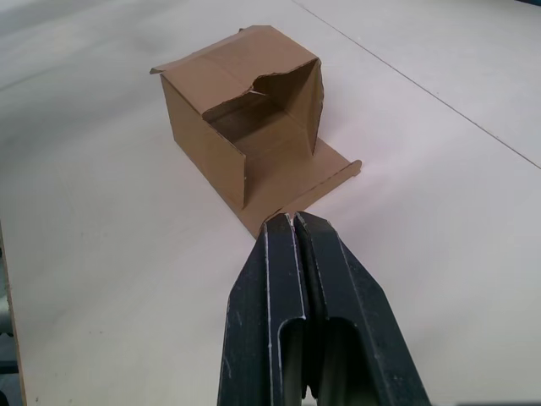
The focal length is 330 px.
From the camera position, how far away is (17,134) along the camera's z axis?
32.3cm

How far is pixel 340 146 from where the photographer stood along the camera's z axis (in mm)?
289

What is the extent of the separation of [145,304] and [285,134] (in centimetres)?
18.1

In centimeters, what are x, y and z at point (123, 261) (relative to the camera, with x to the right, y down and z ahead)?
(-10.5, 4.5, 23.7)

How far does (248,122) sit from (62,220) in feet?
0.585

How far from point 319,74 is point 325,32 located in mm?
177

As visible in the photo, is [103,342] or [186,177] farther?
[186,177]

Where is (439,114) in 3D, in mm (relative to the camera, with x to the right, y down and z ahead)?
(157, -78, 304)

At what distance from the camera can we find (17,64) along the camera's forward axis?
1.291 ft

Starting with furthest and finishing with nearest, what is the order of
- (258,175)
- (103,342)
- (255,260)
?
(258,175), (103,342), (255,260)

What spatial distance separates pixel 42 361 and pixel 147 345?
0.219ft

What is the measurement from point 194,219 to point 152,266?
46 mm

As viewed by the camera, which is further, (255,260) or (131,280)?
(131,280)

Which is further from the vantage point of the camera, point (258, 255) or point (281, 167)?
point (281, 167)

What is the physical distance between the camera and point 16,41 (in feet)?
1.398

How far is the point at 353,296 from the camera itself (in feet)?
0.205

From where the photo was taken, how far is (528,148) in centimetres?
27.5

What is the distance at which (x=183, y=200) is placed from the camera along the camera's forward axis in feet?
0.870

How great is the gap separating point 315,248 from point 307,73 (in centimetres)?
23.1

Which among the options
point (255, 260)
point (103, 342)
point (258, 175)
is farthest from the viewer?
point (258, 175)

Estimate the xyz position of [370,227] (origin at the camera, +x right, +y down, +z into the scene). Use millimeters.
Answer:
(74, 20, 241)

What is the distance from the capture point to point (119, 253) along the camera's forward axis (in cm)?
24.2

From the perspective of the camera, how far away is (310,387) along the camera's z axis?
0.066 meters
